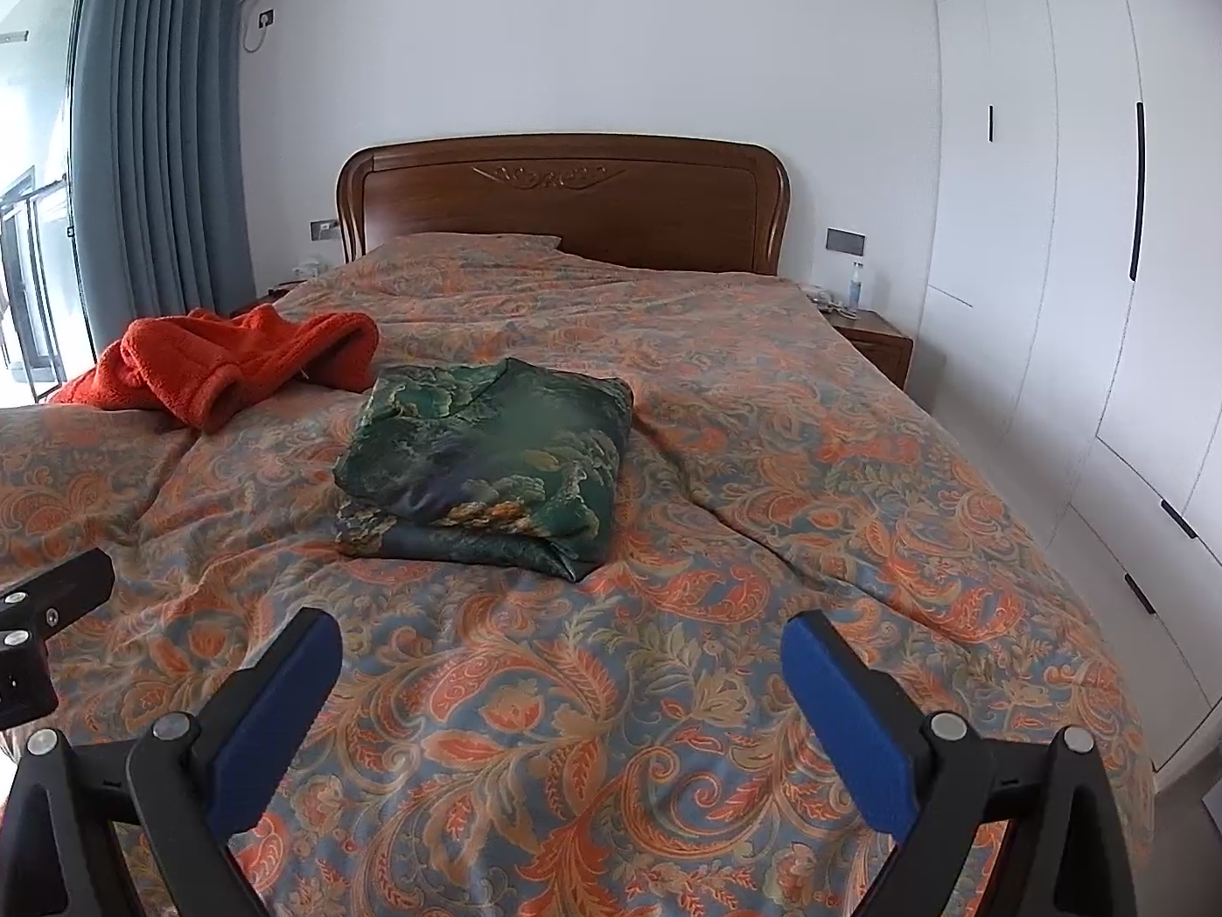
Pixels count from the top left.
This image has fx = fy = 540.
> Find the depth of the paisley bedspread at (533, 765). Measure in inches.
~12.0 inches
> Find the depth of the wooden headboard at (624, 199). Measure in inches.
~66.9 inches
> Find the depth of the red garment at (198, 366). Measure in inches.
~28.4 inches
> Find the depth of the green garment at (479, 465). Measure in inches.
~19.6 inches
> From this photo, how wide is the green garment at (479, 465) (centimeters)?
~26.0 centimeters
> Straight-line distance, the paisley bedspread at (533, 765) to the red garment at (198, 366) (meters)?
~0.781 meters
